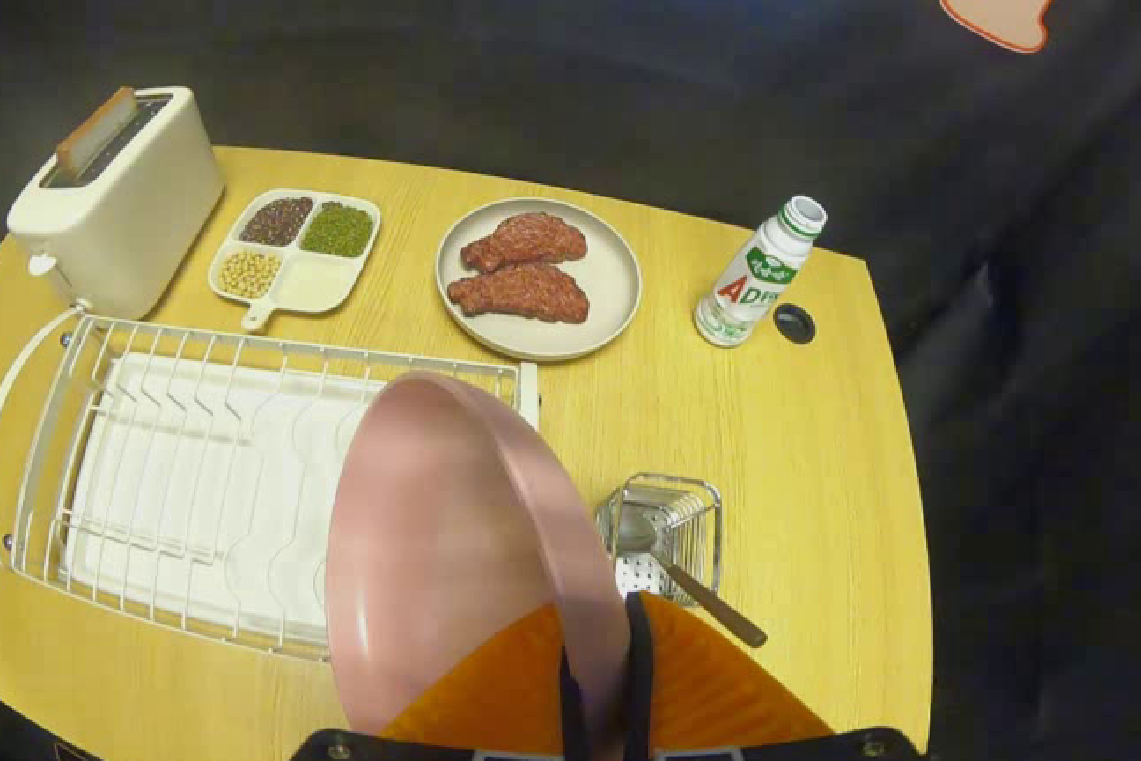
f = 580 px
Prompt: Taking the basket near [682, 509] as the fixed target, in which direction, right or left, must the rack near [169, 474] travel within the frame?
(a) left
(b) right
Response: b

Prompt: Which way, right or left, should the tray near [294, 247] be shifted to be centred horizontally in the image?
(a) right
(b) left
Response: a

Prompt: To get the tray near [294, 247] over to the dish near [603, 326], would it have to go right or left in the image?
(a) left
(b) right
Response: b

Prompt: Is the dish near [603, 326] too wide relative to a 400 millimeters gripper opening?
(a) Yes
(b) No
Response: b

Prompt: Looking at the frame, which way is the tray near [294, 247] from the rack near [169, 474], up or down?
(a) up
(b) down
Response: a

Prompt: Is the rack near [169, 474] down or up from the dish near [603, 326] as it appears in the image?
(a) down
(b) up
Response: a

Prompt: In the image, is the tray near [294, 247] down or up with respect to the basket near [682, 509]?
(a) up
(b) down
Response: a

